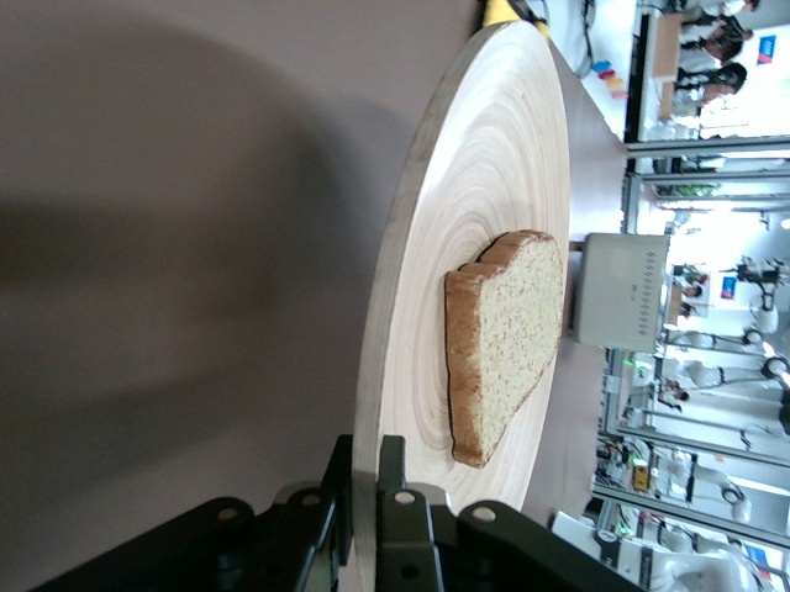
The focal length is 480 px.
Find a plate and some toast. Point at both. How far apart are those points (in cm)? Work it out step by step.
Plate: at (421, 307), depth ~ 21.9 cm
Toast: at (506, 347), depth ~ 28.1 cm
Gap across the image ~ 5.8 cm
Depth gap = 28.1 - 21.9 = 6.2 cm
Total distance = sqrt(gap across the image**2 + depth gap**2) = sqrt(5.8**2 + 6.2**2) = 8.5 cm
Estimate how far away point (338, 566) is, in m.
0.126
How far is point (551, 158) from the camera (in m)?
0.306
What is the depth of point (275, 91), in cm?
26.7
